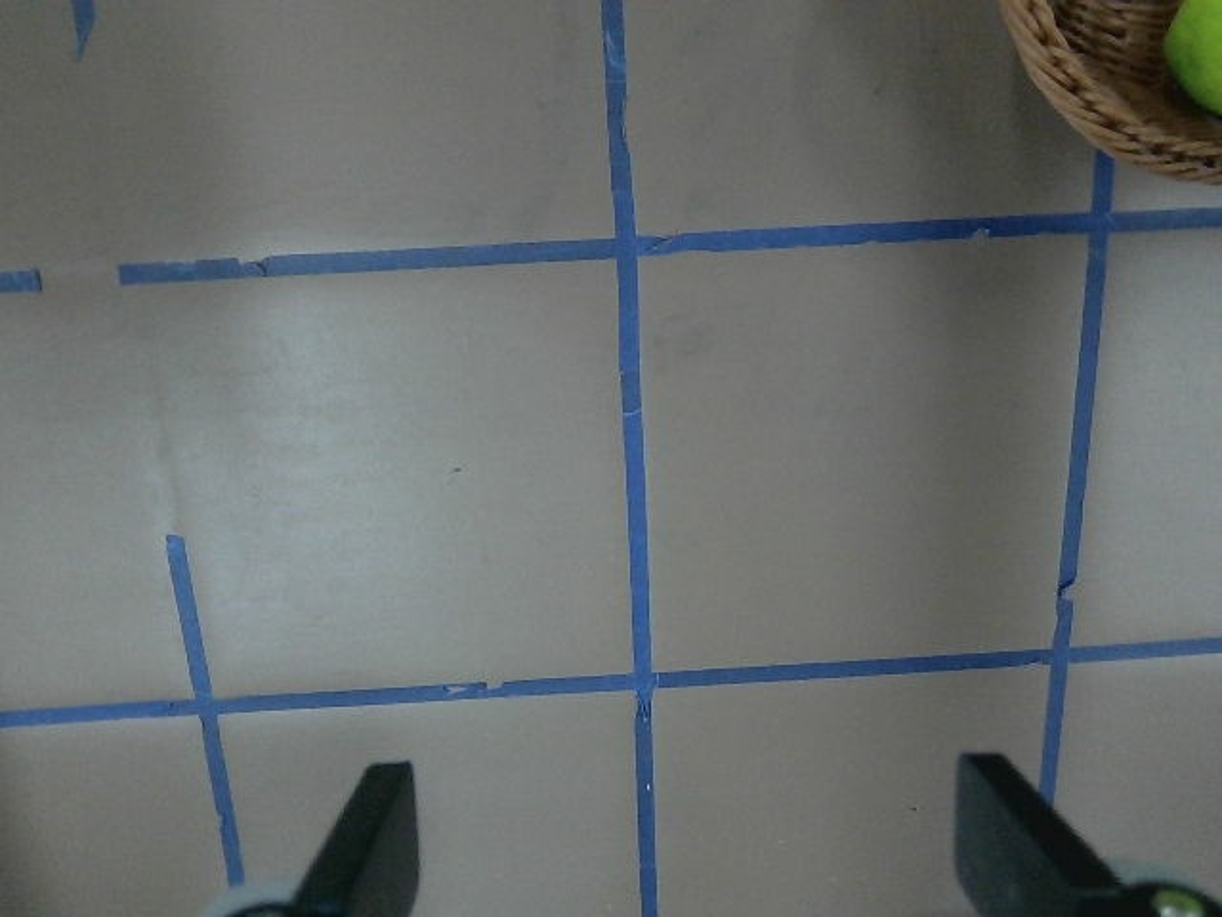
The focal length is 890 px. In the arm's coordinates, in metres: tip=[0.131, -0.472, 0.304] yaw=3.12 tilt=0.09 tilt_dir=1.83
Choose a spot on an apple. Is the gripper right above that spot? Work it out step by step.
Apple: at (1194, 37)
Where the gripper would land: (624, 455)
Error right in the image: about 0.235 m
Error up in the image: about 0.183 m
Image right, in the arm's axes = (cos(yaw), sin(yaw)) = (cos(3.12), sin(3.12)) = (-1.000, 0.022)
Image up, in the arm's axes = (-sin(yaw), cos(yaw)) = (-0.022, -1.000)
Move = error right * image right + error up * image up = 0.235 * (-1.000, 0.022) + 0.183 * (-0.022, -1.000) = (-0.239, -0.178) m
New position = tip + move = (0.131, -0.472) + (-0.239, -0.178) = (-0.108, -0.650) m
Length of the move = sqrt((-0.239)^2 + (-0.178)^2) = 0.298 m
Lined up (within 0.02 m)? 0.298 >= 0.02, so no
